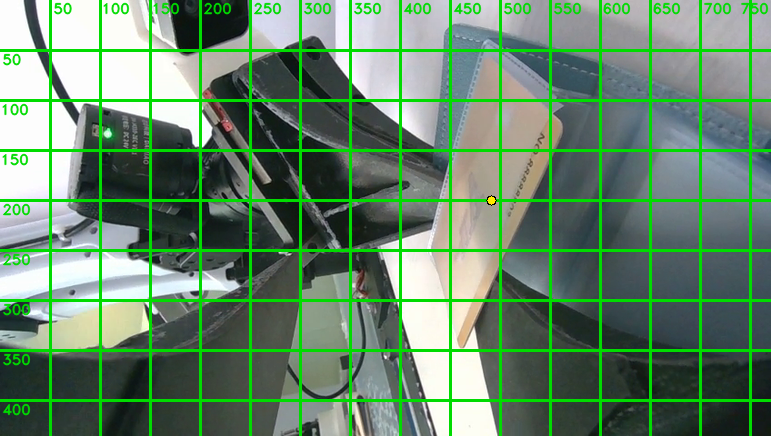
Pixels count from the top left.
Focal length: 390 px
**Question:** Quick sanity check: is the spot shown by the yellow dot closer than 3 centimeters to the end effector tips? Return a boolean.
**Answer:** false

